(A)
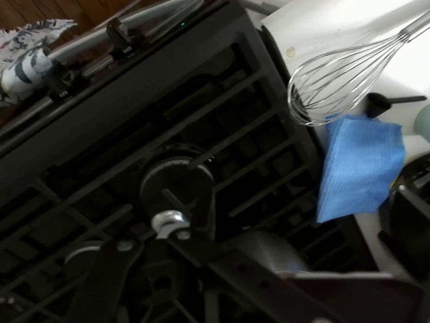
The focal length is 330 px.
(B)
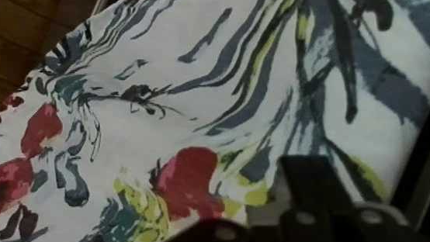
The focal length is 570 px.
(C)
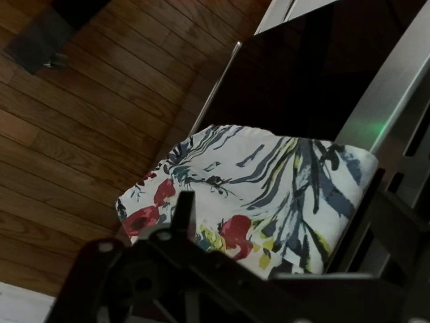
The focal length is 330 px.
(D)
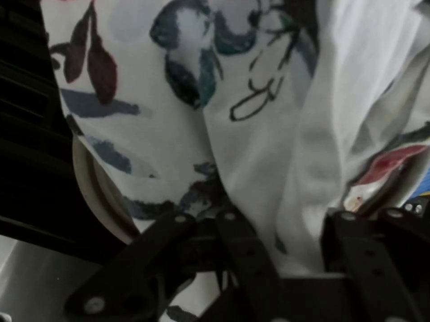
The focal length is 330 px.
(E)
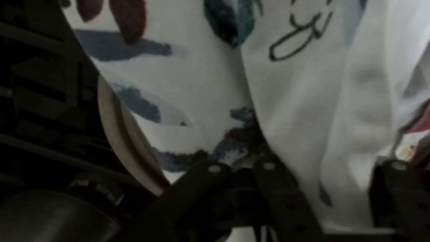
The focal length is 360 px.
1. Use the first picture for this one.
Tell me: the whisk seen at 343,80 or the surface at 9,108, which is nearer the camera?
That's the whisk seen at 343,80.
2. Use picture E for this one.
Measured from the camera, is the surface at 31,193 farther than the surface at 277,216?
yes
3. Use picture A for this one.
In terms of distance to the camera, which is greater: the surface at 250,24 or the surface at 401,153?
The surface at 401,153 is the farther one.
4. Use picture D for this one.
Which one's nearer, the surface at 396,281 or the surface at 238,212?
The surface at 396,281, it seems.
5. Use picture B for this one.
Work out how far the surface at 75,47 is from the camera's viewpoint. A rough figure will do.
Roughly 431 mm.
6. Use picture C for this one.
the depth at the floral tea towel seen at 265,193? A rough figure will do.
I'd say 288 mm.
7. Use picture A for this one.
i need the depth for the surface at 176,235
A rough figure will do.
Close to 116 mm.
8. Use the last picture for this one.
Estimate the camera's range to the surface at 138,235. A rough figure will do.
Around 95 mm.
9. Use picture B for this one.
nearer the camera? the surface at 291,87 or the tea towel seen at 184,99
Looks like the surface at 291,87.
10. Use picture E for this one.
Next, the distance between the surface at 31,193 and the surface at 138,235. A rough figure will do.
About 244 mm apart.
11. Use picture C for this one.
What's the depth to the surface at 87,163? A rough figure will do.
Roughly 891 mm.
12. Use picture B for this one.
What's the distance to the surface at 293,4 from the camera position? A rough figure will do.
Depth: 233 mm.
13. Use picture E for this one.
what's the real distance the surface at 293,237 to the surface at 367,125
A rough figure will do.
About 48 mm, straight-line.
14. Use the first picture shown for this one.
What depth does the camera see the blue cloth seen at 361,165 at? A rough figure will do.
The depth is 460 mm.
